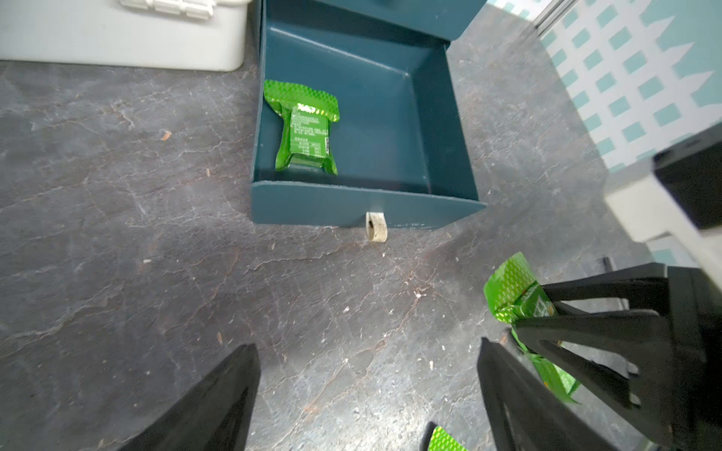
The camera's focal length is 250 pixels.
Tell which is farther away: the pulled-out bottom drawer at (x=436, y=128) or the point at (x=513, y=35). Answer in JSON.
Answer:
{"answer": "point at (x=513, y=35)"}
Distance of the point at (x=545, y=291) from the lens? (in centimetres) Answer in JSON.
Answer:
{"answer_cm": 20.0}
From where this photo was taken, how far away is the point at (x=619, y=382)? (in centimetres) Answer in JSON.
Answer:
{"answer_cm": 15.5}
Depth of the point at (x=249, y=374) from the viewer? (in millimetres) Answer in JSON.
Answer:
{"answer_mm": 90}
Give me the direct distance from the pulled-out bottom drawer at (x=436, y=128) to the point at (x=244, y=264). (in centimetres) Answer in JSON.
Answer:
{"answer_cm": 23.3}
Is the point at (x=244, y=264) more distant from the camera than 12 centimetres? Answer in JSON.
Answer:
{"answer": true}
